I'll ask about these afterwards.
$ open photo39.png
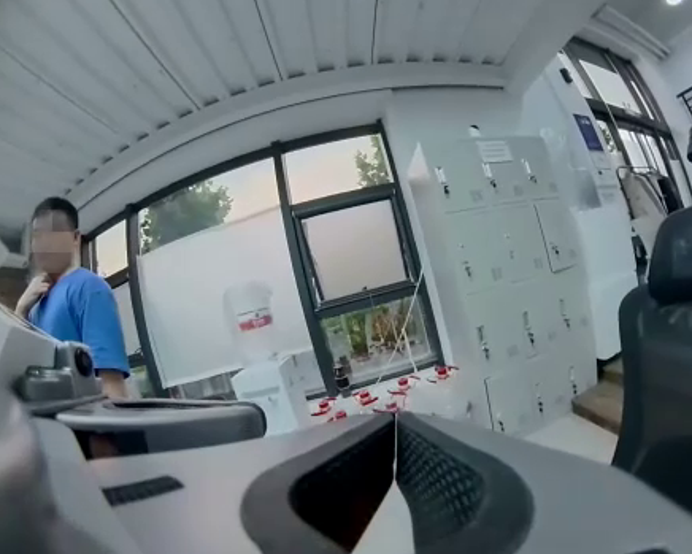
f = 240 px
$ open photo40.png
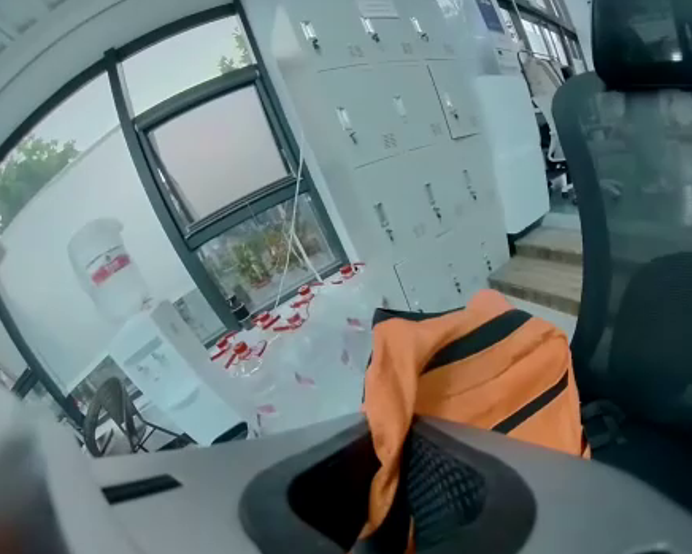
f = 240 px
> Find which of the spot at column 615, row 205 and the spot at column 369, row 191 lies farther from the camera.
Of the spot at column 615, row 205 and the spot at column 369, row 191, the one farther from the camera is the spot at column 369, row 191.
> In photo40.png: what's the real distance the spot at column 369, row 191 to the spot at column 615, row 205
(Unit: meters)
The real-world distance between the spot at column 369, row 191 and the spot at column 615, row 205 is approximately 0.91 m.
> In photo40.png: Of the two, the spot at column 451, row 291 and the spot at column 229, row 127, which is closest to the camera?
For the spot at column 451, row 291 versus the spot at column 229, row 127, closer to the camera is the spot at column 451, row 291.
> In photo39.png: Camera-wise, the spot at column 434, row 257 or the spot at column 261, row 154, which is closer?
Of the spot at column 434, row 257 and the spot at column 261, row 154, the lower depth value goes to the spot at column 434, row 257.
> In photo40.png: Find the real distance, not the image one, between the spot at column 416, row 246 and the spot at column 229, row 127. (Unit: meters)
The segment joining the spot at column 416, row 246 and the spot at column 229, row 127 has a length of 1.46 m.
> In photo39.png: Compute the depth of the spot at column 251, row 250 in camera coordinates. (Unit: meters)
Measured from the camera, the spot at column 251, row 250 is 2.02 m away.
